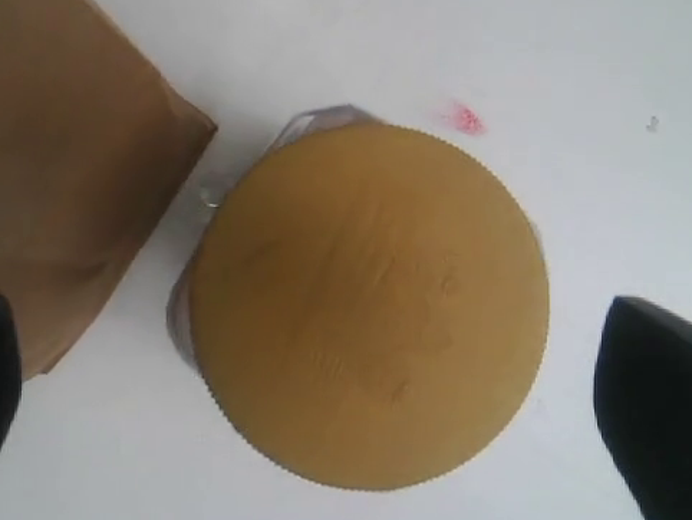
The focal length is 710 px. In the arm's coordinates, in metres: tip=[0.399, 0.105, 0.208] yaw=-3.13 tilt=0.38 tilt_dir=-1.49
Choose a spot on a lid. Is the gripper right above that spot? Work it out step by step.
Lid: pixel (371, 302)
Spot straight below the gripper: (304, 323)
Gap right in the picture ≈ 0.017 m
Gap up in the picture ≈ 0.006 m
Picture right, in the arm's axes = (cos(yaw), sin(yaw)) = (cos(-3.13), sin(-3.13)) = (-1.000, -0.012)
Picture up, in the arm's axes = (-sin(yaw), cos(yaw)) = (0.012, -1.000)
Move = gap right × picture right + gap up × picture up = 0.017 × (-1.000, -0.012) + 0.006 × (0.012, -1.000) = (-0.017, -0.006) m
New position = tip + move = (0.399, 0.105) + (-0.017, -0.006) = (0.382, 0.099) m
Distance to move = √((-0.017)² + (-0.006)²) = 0.018 m
Lined up (within 0.02 m)? 0.018 < 0.02, so yes
